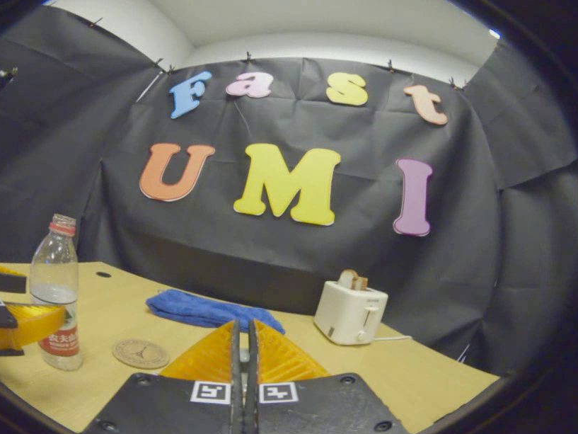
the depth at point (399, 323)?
71.5 cm.

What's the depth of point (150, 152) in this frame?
Roughly 96.5 cm.

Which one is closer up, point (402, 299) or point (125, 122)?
Point (402, 299), I think.

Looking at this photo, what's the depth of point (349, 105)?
Point (349, 105) sits about 94.7 cm away.

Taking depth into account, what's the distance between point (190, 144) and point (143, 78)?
Best guess: 72.7 cm.

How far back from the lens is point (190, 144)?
I'd say 97.5 cm.

